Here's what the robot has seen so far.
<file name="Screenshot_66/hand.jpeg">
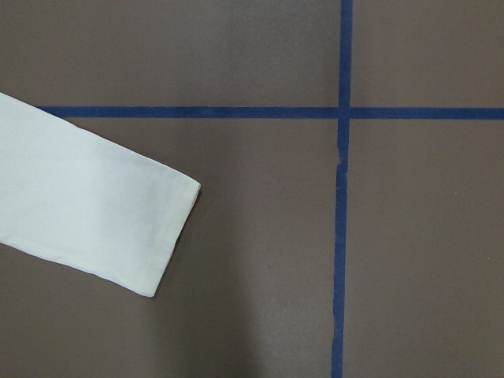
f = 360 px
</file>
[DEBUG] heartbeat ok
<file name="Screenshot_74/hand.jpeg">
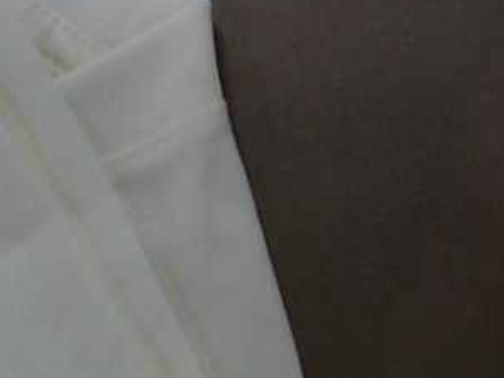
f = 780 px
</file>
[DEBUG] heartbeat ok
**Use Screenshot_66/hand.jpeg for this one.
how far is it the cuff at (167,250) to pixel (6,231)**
6.1 in

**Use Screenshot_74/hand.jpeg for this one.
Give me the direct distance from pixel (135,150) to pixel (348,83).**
1.8 in

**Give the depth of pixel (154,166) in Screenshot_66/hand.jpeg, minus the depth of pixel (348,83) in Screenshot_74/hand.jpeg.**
6.8 in

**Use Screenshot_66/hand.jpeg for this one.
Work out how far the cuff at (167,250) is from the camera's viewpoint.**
13.1 in

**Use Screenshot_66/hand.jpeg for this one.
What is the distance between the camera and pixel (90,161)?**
13.1 in

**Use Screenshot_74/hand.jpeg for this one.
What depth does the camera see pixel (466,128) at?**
6.1 in

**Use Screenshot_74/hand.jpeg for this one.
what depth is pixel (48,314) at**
6.3 in

